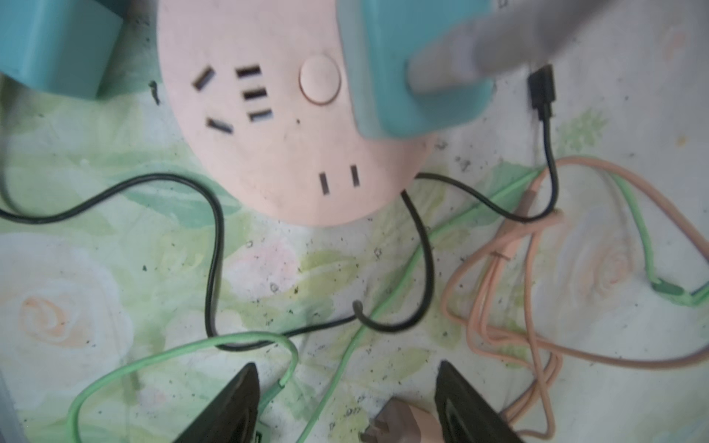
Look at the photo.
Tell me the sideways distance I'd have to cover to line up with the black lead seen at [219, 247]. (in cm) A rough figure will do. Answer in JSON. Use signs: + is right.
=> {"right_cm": -6}
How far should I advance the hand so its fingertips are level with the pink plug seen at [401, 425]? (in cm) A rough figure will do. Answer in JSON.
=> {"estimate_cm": 3}
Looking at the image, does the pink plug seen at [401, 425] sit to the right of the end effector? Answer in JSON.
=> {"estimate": true}
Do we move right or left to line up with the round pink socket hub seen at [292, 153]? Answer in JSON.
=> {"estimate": "left"}
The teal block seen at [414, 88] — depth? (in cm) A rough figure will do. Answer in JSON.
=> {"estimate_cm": 5}
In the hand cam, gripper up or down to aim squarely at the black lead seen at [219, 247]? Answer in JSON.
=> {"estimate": "up"}
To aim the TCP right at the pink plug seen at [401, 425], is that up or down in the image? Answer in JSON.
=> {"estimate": "down"}
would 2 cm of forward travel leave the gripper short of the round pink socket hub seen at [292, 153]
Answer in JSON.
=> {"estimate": true}
